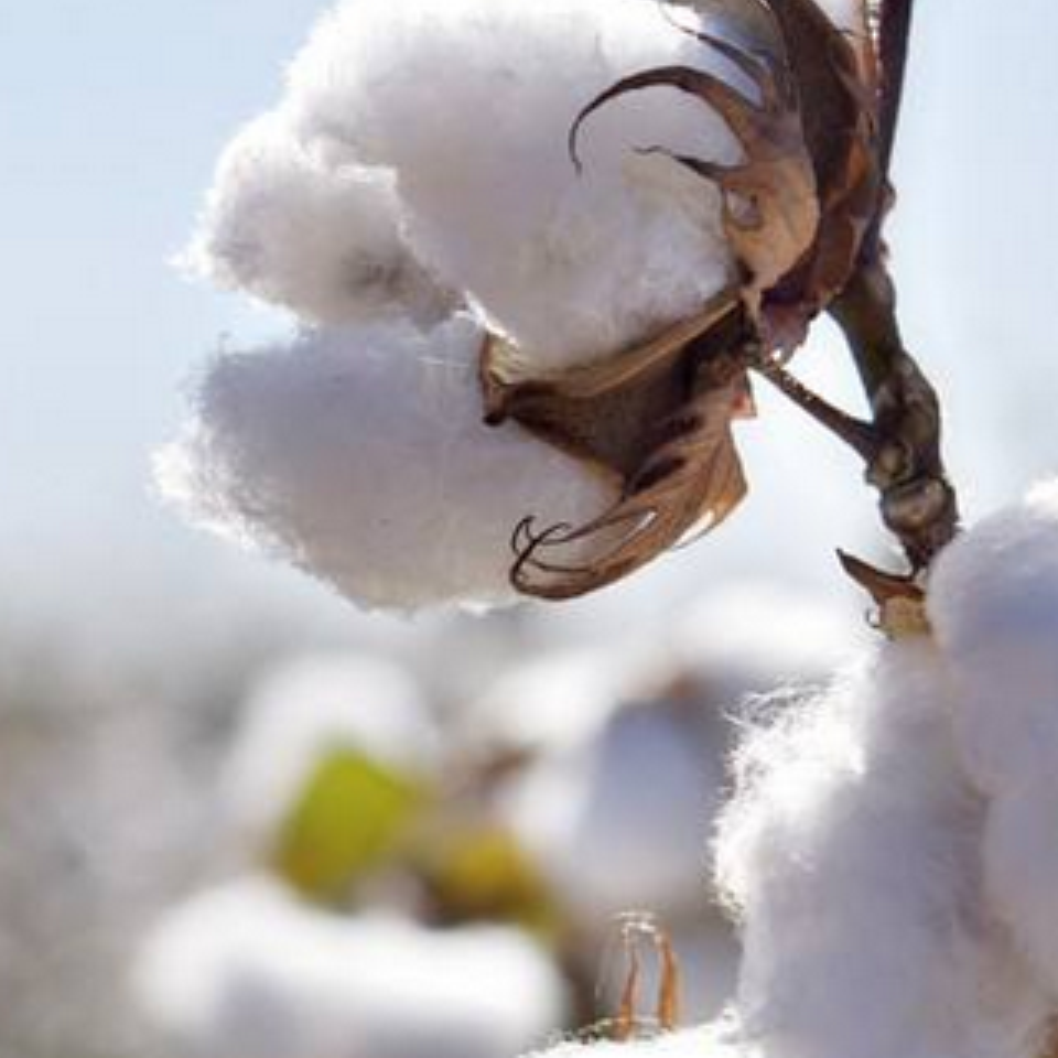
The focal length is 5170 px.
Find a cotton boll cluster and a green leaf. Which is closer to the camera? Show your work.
Cotton boll cluster: pixel (464, 226), depth ≈ 43.0 cm
Green leaf: pixel (345, 824), depth ≈ 111.9 cm
Depths: 43.0 < 111.9
Answer: cotton boll cluster
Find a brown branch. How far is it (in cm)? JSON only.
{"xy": [871, 282], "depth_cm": 44.7}
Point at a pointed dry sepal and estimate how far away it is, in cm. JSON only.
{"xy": [781, 133], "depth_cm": 43.1}
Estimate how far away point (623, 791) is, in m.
0.970
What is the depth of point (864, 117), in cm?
44.0
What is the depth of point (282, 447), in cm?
44.6
